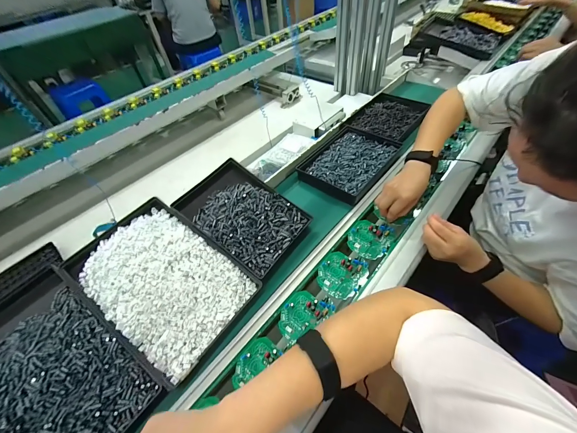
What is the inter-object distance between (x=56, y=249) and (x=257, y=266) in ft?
2.042

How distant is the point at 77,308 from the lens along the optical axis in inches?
15.80

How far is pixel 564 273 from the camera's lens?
390 millimetres

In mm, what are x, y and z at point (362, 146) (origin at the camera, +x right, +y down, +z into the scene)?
(194, -182, 669)

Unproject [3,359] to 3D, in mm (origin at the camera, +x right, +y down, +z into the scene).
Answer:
(-398, 200, 358)

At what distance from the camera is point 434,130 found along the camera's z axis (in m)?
0.537

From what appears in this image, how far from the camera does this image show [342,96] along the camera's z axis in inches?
45.03

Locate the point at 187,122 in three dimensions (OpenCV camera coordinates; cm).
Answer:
(-43.2, -40.1, 109.4)

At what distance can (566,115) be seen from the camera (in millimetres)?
234

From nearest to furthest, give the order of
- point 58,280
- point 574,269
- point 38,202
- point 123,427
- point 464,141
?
1. point 123,427
2. point 574,269
3. point 58,280
4. point 464,141
5. point 38,202

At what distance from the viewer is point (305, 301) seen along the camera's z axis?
0.450 m

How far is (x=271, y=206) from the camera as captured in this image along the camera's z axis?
52.5cm

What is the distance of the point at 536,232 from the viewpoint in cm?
44.4

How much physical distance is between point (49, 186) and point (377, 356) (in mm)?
1033

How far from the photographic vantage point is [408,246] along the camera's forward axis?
0.491m

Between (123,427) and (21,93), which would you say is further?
(21,93)

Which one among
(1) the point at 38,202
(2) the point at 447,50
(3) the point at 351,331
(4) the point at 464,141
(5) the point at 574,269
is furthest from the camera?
(2) the point at 447,50

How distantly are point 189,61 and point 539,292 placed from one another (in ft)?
8.830

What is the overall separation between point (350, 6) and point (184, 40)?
1634 millimetres

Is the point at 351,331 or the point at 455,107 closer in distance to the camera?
the point at 351,331

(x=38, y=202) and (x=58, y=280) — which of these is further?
(x=38, y=202)

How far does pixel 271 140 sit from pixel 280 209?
513 millimetres

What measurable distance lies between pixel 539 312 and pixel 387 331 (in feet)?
1.252
